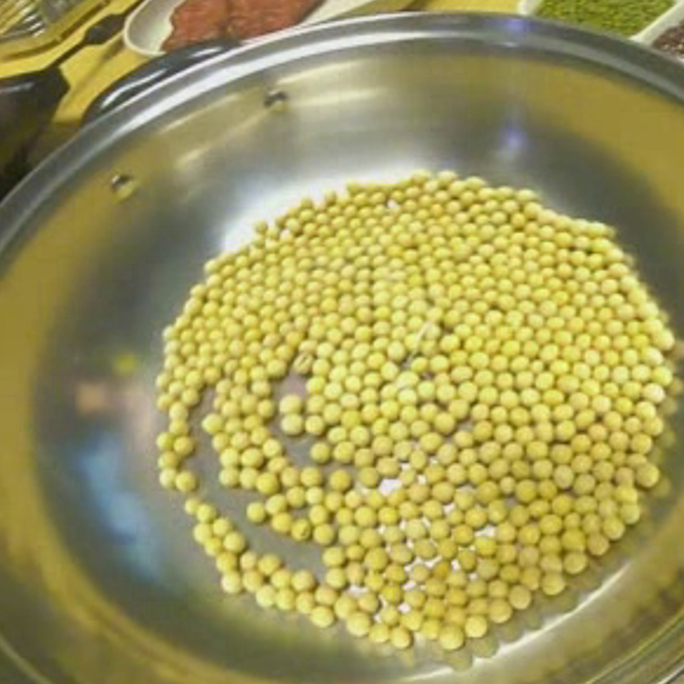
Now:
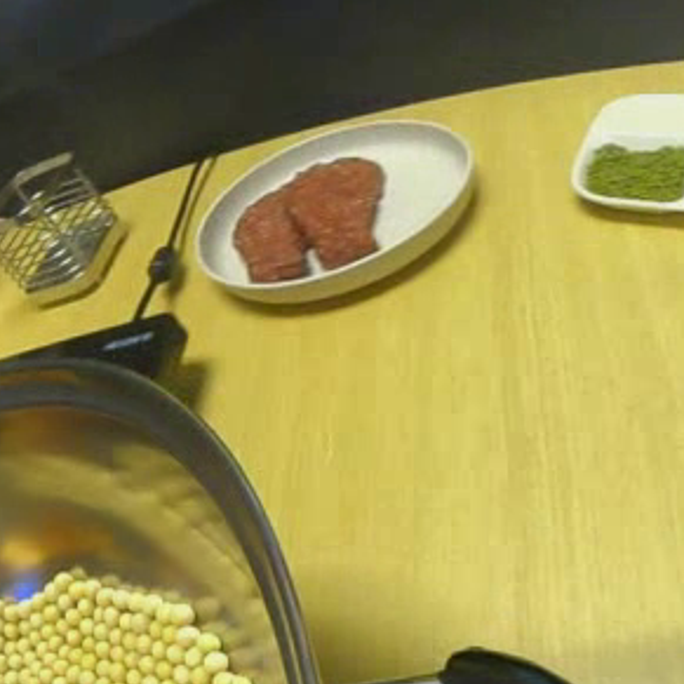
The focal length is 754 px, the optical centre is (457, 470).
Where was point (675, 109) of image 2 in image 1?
out of view
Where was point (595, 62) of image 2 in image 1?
out of view
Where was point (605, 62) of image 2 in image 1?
out of view
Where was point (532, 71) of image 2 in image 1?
out of view
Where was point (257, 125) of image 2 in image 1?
out of view
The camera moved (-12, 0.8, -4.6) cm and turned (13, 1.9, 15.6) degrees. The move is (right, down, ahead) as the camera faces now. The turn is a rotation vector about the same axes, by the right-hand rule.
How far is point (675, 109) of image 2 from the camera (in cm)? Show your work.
Match in image 1: out of view, so can't triangulate
Depth ≈ 48.3 cm
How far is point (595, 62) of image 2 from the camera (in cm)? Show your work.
Match in image 1: out of view, so can't triangulate
Depth ≈ 58.4 cm
